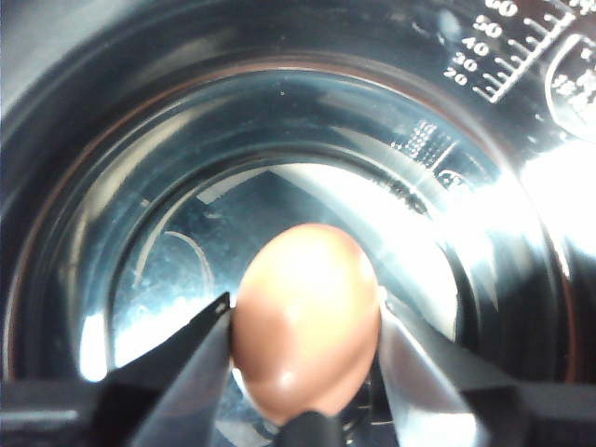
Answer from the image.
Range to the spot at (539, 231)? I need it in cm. 14.3 cm
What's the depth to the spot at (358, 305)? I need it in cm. 11.5 cm
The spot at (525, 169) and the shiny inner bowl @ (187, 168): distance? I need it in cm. 13.1 cm
